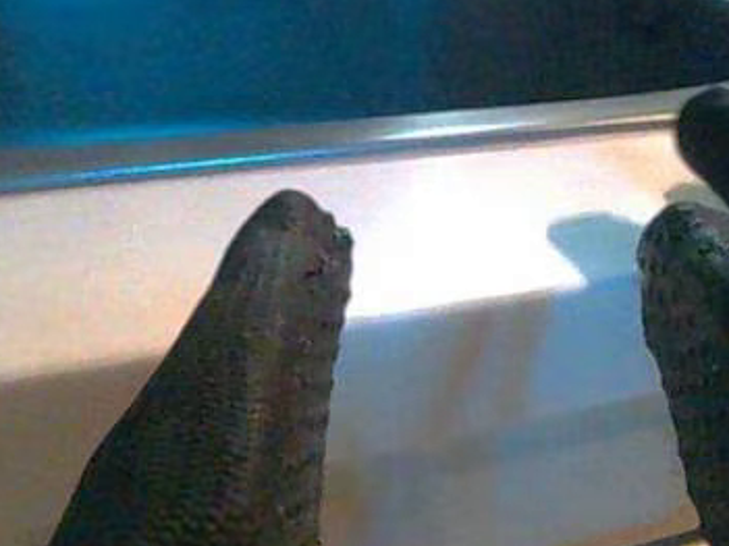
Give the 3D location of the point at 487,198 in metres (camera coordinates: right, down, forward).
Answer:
(0.028, -0.017, 0.186)

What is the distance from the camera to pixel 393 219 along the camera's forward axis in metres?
0.177

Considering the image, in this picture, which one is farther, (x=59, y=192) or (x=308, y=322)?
(x=59, y=192)

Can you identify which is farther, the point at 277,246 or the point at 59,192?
the point at 59,192

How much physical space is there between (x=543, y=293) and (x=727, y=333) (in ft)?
0.282

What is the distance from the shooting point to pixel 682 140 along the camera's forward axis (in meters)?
0.205

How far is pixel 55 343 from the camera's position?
13.8cm

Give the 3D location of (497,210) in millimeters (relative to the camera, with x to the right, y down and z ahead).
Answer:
(29, -14, 183)

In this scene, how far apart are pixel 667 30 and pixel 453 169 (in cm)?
29.1

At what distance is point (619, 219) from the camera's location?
182mm

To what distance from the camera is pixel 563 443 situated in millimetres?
188

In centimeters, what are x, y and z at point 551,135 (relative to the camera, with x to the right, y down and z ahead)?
(4.8, -3.5, 21.2)

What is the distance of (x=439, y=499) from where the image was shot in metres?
0.188

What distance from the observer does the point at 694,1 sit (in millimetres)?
408

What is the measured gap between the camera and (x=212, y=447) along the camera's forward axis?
0.219ft

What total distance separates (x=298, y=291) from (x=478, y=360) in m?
0.088

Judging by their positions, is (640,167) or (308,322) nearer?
(308,322)

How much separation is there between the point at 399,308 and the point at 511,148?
71mm

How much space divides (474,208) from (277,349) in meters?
0.114

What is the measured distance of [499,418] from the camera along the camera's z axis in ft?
0.582

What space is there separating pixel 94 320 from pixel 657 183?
130 millimetres
